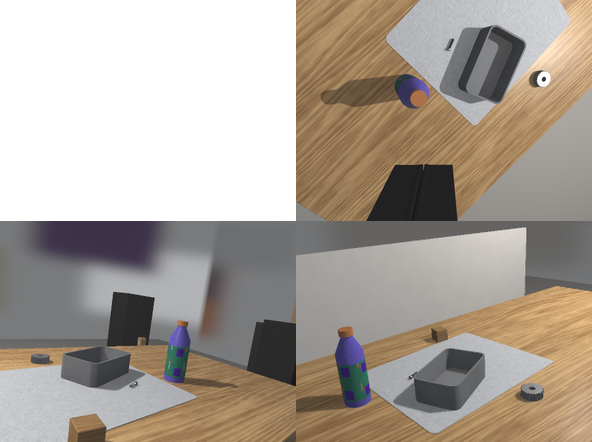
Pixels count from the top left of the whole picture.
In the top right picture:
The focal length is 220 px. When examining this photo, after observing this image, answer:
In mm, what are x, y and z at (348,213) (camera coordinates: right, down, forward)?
(-250, 272, 586)

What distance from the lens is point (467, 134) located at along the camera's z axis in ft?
2.068

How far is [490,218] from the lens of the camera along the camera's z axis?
1.829 metres

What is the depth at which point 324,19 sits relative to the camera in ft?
1.542

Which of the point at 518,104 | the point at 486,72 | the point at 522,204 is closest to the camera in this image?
the point at 486,72

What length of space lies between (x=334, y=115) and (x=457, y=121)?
12.10 inches

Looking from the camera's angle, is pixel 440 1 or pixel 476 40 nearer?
pixel 440 1

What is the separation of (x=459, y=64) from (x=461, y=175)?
32.2 cm

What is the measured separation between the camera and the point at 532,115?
0.678 m

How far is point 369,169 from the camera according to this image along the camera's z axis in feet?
1.881

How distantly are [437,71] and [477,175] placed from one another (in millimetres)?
335

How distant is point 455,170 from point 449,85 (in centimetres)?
24.9

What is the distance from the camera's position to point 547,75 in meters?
0.637

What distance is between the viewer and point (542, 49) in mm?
631

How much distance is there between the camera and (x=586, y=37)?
0.667m

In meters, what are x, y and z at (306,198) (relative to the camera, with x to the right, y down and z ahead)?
(-0.337, 0.216, 0.546)

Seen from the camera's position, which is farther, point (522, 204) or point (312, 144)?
point (522, 204)
